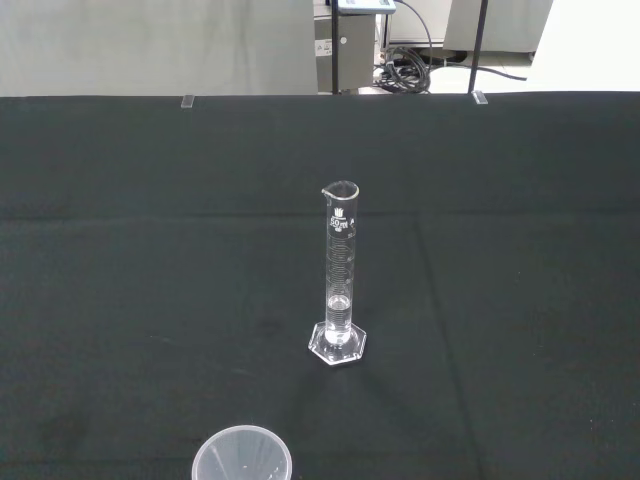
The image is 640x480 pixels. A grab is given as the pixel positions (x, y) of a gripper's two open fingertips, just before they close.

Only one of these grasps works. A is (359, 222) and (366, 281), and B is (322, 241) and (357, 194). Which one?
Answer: B

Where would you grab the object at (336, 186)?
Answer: [[310, 217], [369, 220]]

